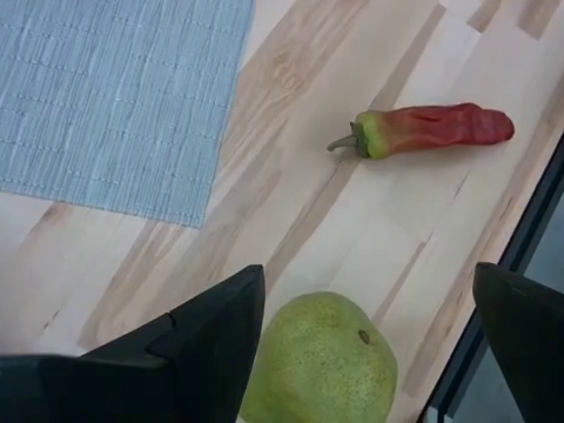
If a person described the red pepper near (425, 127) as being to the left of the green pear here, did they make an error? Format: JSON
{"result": "yes"}
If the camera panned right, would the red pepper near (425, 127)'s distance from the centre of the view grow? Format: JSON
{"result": "no"}
